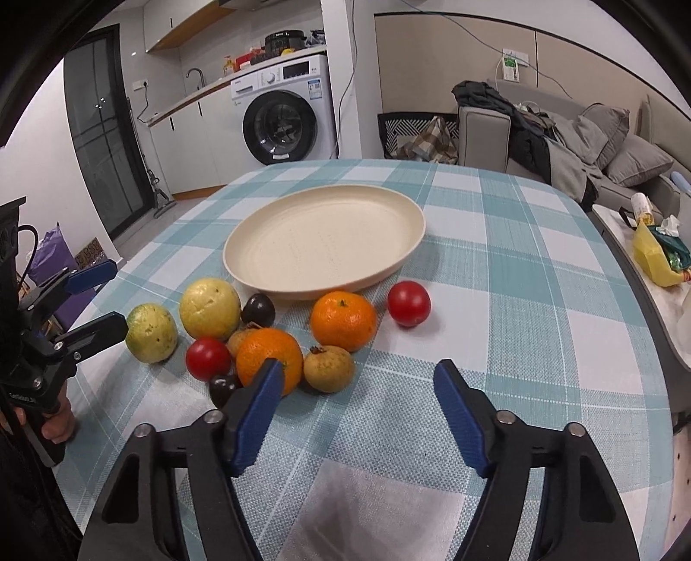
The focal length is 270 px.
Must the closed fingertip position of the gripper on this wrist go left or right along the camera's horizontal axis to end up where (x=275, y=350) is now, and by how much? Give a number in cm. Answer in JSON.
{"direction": "left", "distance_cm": 4.4}

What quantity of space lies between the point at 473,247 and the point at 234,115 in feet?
5.526

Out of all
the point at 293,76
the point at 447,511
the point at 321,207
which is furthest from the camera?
the point at 293,76

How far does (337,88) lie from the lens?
992 millimetres

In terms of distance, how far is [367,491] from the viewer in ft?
0.349

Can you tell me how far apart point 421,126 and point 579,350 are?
5.567 ft

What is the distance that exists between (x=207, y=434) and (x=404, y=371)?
0.120 meters

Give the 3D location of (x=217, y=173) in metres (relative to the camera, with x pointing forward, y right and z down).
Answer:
(1.565, -1.025, -0.911)

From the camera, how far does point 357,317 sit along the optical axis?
152mm

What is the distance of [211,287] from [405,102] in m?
1.770

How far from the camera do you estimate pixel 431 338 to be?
17.1cm

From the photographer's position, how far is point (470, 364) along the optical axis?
0.153m

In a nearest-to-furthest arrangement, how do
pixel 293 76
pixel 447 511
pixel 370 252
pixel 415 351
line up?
pixel 447 511 < pixel 415 351 < pixel 370 252 < pixel 293 76

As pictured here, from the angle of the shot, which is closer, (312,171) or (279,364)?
(279,364)

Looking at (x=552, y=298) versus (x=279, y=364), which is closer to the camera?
(x=279, y=364)

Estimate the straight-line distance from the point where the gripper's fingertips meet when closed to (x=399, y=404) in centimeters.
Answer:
3.4

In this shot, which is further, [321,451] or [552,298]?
[552,298]

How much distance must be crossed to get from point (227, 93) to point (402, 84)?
1.090 metres

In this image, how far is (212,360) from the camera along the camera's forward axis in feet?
0.464

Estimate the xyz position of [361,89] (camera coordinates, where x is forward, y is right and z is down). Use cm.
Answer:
(104.5, 1.5, -107.6)

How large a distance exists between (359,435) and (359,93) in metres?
1.437

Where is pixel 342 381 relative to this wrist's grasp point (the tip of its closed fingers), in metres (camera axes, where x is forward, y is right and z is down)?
(0.008, -0.009, 0.008)

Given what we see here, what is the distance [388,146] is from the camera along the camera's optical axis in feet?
5.096

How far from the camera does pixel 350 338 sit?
0.152 meters

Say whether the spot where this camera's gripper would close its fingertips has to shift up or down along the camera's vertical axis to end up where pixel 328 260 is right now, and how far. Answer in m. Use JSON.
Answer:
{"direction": "up", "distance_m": 0.071}

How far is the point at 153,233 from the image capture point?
1504mm

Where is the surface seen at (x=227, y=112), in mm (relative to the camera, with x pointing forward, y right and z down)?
(1193, -811, -1156)
